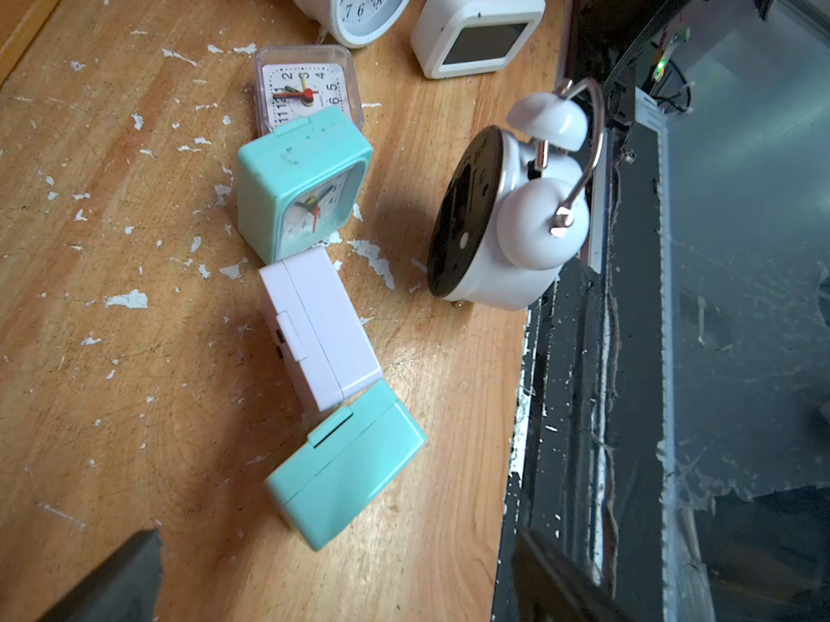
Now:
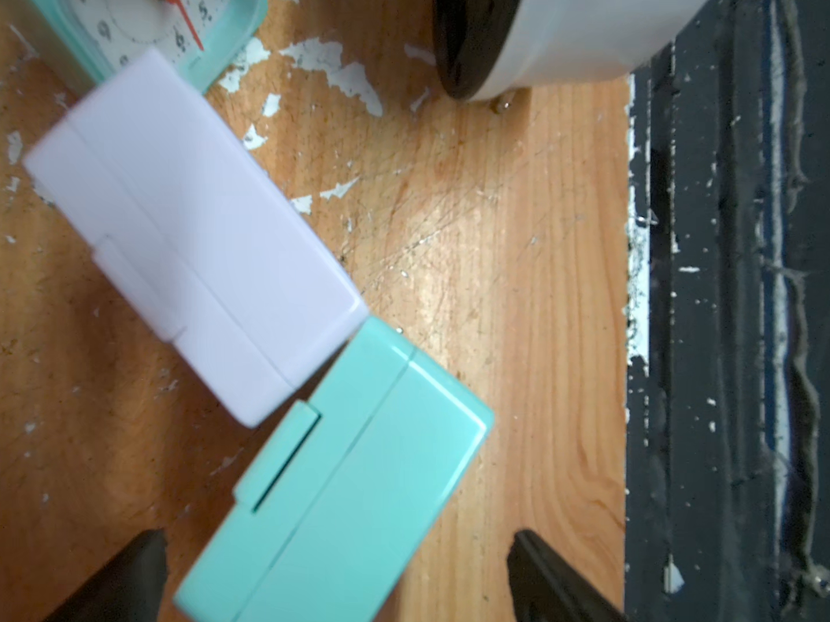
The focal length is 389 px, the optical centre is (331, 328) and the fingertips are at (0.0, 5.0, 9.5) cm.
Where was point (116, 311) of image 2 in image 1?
[222, 347]
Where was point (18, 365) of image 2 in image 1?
[156, 360]
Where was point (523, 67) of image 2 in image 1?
[468, 292]
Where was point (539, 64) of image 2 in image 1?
[475, 293]
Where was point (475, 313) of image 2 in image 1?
[424, 414]
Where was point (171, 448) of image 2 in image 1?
[228, 439]
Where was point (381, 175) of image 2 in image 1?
[386, 320]
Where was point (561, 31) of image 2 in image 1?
[486, 282]
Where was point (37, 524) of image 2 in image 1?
[132, 461]
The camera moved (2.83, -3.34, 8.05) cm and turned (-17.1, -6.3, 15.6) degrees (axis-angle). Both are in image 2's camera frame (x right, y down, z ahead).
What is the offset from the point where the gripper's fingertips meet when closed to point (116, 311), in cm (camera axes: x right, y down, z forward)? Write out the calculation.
Match in image 1: (222, 347)
Lens distortion: small
Corrected for the turn = (222, 347) rotated by (17.1, 6.3, -15.6) degrees = (258, 254)
Parallax in x = 258 - 116 = 142 px
Pixels from centre = 258 - 331 = -73 px
Depth = (focal length * move right - pixels from centre * move ahead) / parallax = (389 * 2.83 - (-73) * 8.05) / 142 = (1100.87 - (-587.65)) / 142 = 1688.52 / 142 = 11.9 cm
Right of the camera = (x - centre x) * depth / focal length = (116 - 331) * 11.9 / 389 = -6.6 cm
Down from the camera = (y - centre y) * depth / focal length = (311 - 328) * 11.9 / 389 = -0.5 cm
Offset = (right, down, depth) - fingertips = (-6.6, -0.5, 11.9) - (0.0, 5.0, 9.5) = (-6.6, -5.5, 2.4) cm
Between the fingers? no
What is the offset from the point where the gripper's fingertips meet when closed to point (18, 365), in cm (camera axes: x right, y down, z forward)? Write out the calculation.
Match in image 1: (156, 360)
Lens distortion: small
Corrected for the turn = (156, 360) rotated by (17.1, 6.3, -15.6) degrees = (203, 284)
Parallax in x = 203 - 18 = 185 px
Pixels from centre = 203 - 331 = -128 px
Depth = (focal length * move right - pixels from centre * move ahead) / parallax = (389 * 2.83 - (-128) * 8.05) / 185 = (1100.87 - (-1030.4)) / 185 = 2131.27 / 185 = 11.5 cm
Right of the camera = (x - centre x) * depth / focal length = (18 - 331) * 11.5 / 389 = -9.3 cm
Down from the camera = (y - centre y) * depth / focal length = (365 - 328) * 11.5 / 389 = 1.1 cm
Offset = (right, down, depth) - fingertips = (-9.3, 1.1, 11.5) - (0.0, 5.0, 9.5) = (-9.3, -3.9, 2.0) cm
Between the fingers? no
